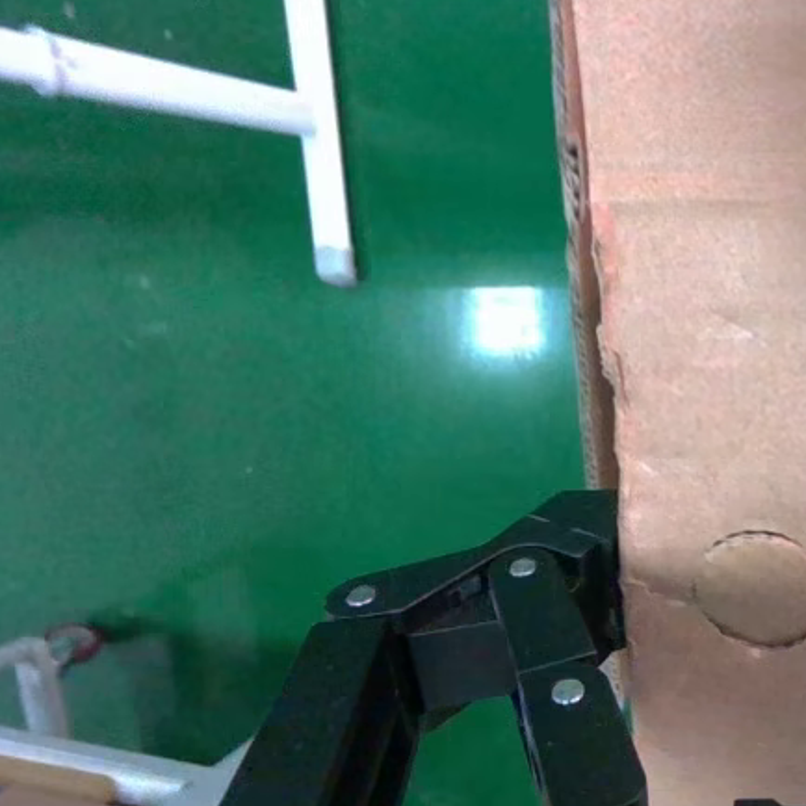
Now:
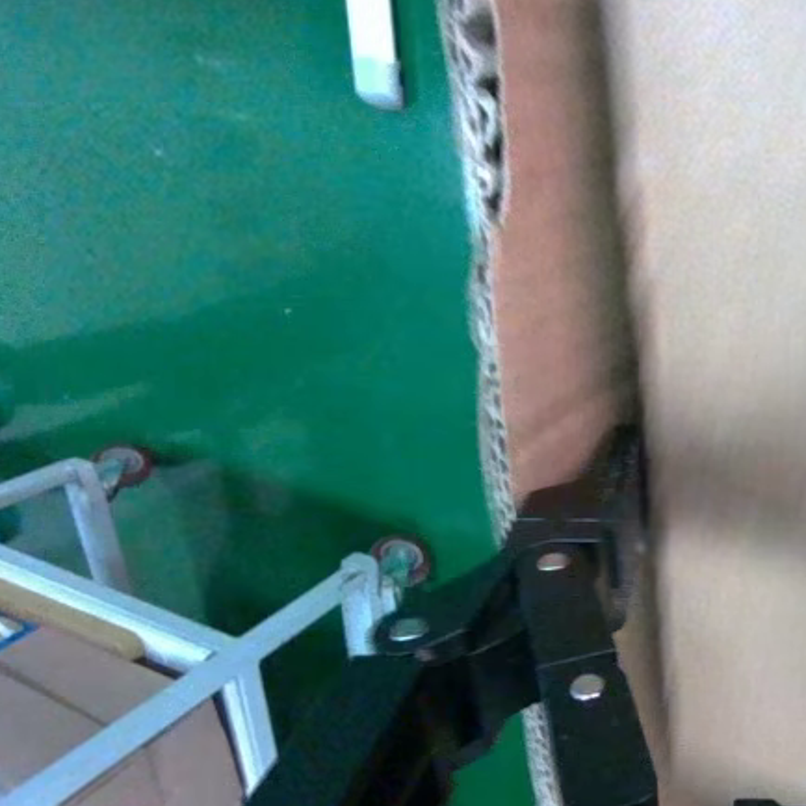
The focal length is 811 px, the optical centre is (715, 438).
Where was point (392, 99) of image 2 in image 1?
[349, 277]
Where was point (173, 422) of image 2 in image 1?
[125, 596]
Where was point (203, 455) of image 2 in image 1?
[154, 628]
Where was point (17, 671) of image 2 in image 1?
out of view
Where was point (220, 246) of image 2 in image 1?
[184, 419]
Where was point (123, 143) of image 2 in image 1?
[94, 337]
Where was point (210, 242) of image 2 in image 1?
[174, 417]
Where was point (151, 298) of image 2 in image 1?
[111, 476]
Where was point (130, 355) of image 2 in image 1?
[85, 534]
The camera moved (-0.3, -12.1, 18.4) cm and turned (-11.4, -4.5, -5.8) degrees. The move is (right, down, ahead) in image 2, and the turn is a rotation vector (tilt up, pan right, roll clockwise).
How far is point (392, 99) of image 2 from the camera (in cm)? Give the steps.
In image 1: (349, 277)
Lens distortion: small
With the camera's turn undone = (349, 277) rotated by (11.4, 4.5, 5.8) degrees = (429, 73)
Shift in x = 429 − 392 = 37 px
Pixels from centre = 429 − 715 = -286 px
Depth = (focal length × move right − pixels from centre × move ahead) ÷ shift = (811 × (-0.3) − (-286) × 18.4) ÷ 37 = (-243.3 − (-5262.4)) ÷ 37 = 5019.1 ÷ 37 = 135.7 cm
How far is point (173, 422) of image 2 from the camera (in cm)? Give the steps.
In image 1: (125, 596)
Lens distortion: small
With the camera's turn undone = (125, 596) rotated by (11.4, 4.5, 5.8) degrees = (219, 376)
Shift in x = 219 − 173 = 46 px
Pixels from centre = 219 − 715 = -496 px
Depth = (focal length × move right − pixels from centre × move ahead) ÷ shift = (811 × (-0.3) − (-496) × 18.4) ÷ 46 = (-243.3 − (-9126.4)) ÷ 46 = 8883.1 ÷ 46 = 193.1 cm
